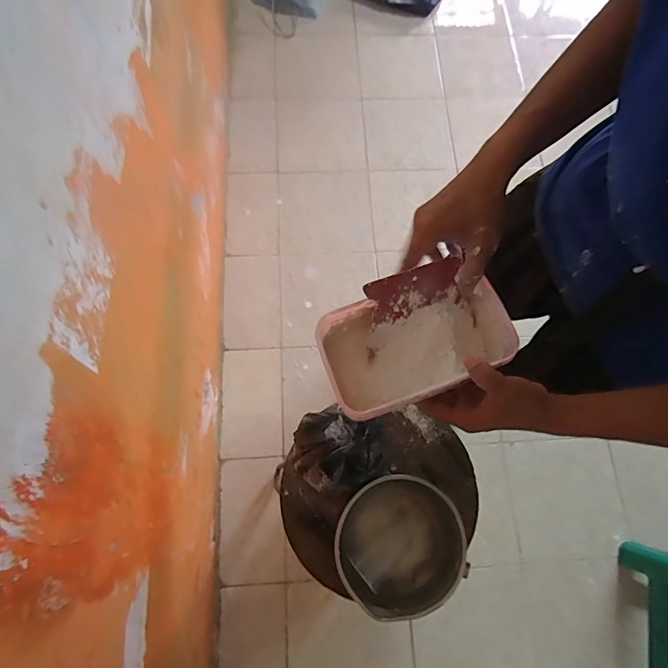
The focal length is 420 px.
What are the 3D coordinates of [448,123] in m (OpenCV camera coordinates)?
(0.428, -0.788, 1.590)

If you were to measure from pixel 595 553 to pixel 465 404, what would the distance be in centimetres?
98.9

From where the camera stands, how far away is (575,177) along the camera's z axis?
18.77 inches

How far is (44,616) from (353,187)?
1.37m

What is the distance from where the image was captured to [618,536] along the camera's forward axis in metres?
1.12

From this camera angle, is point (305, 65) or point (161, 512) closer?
point (161, 512)

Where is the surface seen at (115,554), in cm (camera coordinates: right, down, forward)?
(-25.7, 26.0, 50.0)

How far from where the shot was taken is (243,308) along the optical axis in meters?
1.24

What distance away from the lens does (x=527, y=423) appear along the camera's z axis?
42.0cm

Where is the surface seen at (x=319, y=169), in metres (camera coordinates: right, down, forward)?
(-0.050, -0.570, 1.472)

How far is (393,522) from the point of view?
2.196 feet

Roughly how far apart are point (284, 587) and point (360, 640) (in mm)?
218

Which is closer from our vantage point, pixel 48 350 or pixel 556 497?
pixel 48 350

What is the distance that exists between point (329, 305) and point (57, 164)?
957 mm

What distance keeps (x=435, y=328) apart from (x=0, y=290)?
384 mm

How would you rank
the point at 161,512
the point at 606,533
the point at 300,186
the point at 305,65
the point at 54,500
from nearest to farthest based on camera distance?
1. the point at 54,500
2. the point at 161,512
3. the point at 606,533
4. the point at 300,186
5. the point at 305,65

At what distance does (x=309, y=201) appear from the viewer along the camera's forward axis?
143.0 cm

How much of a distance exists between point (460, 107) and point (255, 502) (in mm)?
1552

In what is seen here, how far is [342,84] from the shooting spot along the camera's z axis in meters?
1.58

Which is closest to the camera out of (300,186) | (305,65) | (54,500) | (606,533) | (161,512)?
(54,500)

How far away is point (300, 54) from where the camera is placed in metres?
1.60

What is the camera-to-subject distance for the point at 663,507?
1.12 m

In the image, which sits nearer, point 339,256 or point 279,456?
point 279,456
